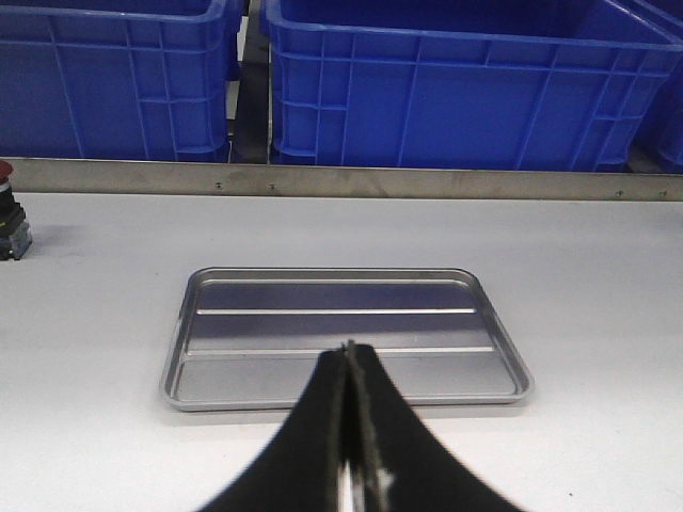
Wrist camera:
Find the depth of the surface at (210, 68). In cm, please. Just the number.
51.6
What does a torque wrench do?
It tightens a bolt or nut to a set torque.
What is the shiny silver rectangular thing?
It is a shallow metal tray.
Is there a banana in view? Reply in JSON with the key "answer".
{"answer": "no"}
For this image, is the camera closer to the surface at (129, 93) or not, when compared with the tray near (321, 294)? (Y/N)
N
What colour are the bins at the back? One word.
Blue
